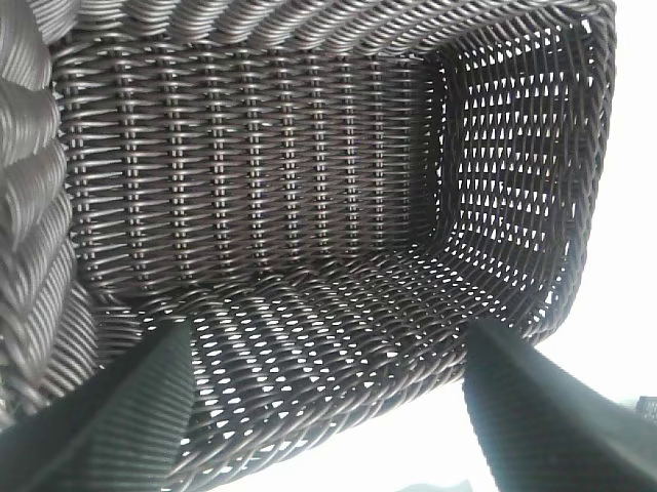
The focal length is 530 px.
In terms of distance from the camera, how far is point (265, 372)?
229 millimetres

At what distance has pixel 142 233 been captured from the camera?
25.8cm

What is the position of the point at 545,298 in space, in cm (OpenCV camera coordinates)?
(11.9, 3.8, 30.1)

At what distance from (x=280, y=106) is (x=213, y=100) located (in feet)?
0.129

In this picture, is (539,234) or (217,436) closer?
(217,436)

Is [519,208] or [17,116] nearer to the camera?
[17,116]

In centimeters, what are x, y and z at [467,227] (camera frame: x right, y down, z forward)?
(8.8, -0.3, 35.0)

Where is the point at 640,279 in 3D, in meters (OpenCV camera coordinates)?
(0.353, 0.056, 0.617)

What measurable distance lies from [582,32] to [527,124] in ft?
0.187

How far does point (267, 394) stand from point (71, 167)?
130 mm

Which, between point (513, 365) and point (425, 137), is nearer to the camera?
point (513, 365)

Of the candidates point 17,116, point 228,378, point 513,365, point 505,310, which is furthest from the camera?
point 505,310

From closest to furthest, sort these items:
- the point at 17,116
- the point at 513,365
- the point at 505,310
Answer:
the point at 513,365 < the point at 17,116 < the point at 505,310

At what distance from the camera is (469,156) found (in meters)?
0.345

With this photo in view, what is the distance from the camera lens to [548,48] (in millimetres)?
287

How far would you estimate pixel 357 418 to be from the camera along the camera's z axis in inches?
8.61

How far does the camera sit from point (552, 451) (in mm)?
90

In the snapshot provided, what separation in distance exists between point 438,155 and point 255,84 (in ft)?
0.473

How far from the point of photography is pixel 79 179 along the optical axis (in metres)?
0.236

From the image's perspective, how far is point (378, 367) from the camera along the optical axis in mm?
238

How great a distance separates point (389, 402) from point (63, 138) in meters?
0.181

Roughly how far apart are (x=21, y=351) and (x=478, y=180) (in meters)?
0.276

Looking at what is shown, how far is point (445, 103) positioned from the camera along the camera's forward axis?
13.95 inches
